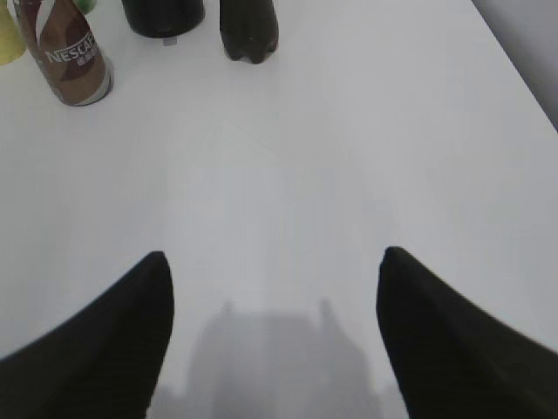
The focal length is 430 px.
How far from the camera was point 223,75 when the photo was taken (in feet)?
1.409

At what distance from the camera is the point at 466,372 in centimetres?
7.1

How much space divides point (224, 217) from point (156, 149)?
0.098 meters

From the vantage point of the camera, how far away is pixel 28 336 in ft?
0.928

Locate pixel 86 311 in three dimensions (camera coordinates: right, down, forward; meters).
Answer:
(-0.040, 0.024, 0.088)

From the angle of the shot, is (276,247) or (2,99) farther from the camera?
(2,99)

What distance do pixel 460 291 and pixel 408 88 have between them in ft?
0.662

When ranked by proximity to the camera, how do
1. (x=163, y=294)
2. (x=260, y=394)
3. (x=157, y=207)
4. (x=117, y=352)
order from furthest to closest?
(x=157, y=207)
(x=260, y=394)
(x=163, y=294)
(x=117, y=352)

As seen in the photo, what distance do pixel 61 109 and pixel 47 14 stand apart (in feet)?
0.334

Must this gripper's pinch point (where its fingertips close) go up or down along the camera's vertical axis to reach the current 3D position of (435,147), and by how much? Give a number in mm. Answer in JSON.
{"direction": "up", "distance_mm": 64}

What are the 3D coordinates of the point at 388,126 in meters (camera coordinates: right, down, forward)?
(0.095, -0.059, 0.378)

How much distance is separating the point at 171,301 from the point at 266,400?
0.538 ft

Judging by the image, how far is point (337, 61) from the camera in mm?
433

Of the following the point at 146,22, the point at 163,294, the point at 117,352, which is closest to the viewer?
the point at 117,352

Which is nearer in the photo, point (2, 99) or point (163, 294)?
point (163, 294)

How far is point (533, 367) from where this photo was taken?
0.217 feet

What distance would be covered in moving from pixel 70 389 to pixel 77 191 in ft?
1.043

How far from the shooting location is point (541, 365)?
0.067m

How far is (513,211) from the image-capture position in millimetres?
321

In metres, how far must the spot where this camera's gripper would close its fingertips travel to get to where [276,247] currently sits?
0.192

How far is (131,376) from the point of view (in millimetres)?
92

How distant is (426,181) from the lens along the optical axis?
0.341 metres

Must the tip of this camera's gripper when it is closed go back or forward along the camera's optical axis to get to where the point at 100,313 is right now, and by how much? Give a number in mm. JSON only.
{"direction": "back", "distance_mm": 35}

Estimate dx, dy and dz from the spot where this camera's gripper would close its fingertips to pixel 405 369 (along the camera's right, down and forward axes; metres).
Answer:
(0.031, 0.016, -0.019)

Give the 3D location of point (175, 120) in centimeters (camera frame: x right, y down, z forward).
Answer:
(-9.7, -6.8, 39.5)

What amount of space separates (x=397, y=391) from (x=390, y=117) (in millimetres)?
228

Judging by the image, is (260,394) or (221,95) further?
(221,95)
